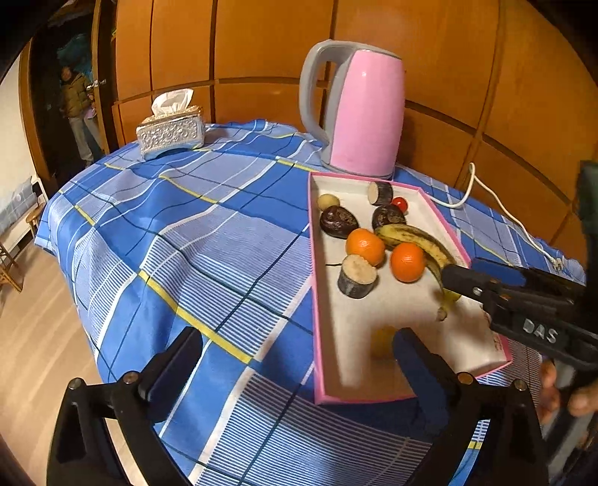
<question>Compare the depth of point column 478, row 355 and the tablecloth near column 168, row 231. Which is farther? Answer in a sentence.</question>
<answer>Of point column 478, row 355 and the tablecloth near column 168, row 231, the one sitting further away is the tablecloth near column 168, row 231.</answer>
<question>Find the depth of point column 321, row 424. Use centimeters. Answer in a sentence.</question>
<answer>Point column 321, row 424 appears at a camera distance of 13.0 centimeters.</answer>
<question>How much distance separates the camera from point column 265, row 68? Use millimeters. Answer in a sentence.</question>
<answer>The z-distance from the camera to point column 265, row 68 is 457 millimeters.</answer>
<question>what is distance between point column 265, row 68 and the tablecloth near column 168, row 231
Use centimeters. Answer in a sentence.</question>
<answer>The segment joining point column 265, row 68 and the tablecloth near column 168, row 231 has a length of 54.1 centimeters.</answer>
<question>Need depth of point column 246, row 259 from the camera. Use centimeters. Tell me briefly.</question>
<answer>The depth of point column 246, row 259 is 22.8 centimeters.</answer>
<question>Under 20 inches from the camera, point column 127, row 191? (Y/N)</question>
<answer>Y</answer>
